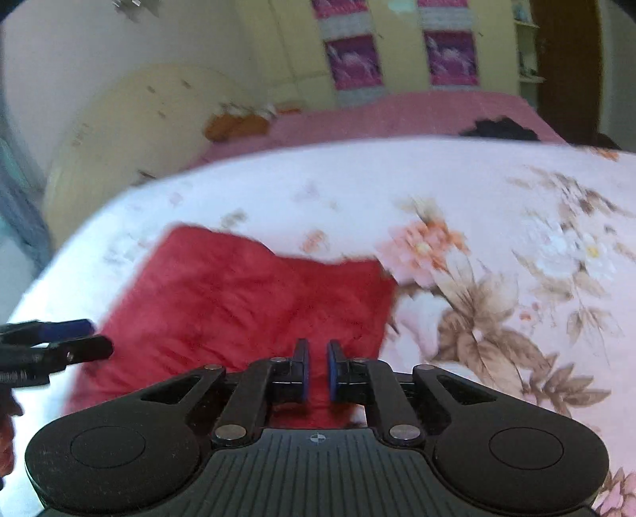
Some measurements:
Operator: Please identify which of the point at 299,20 and the floral sheet at 496,247 is nearest the camera.
Robot: floral sheet at 496,247
Operator: Please identify which of the point at 255,24 and the point at 270,88 is nearest the camera.
Robot: point at 255,24
Operator: Please identify which of the point at 95,273 and the point at 368,236 is nearest the camera.
Robot: point at 368,236
Operator: depth from camera for the point at 365,174
(Unit: cm) Digits only.
Robot: 36.8
Operator: Estimate how far the floral sheet at 496,247 lies from the point at 299,20 in the physical scene. (Unit: cm) Digits only.
Robot: 228.0
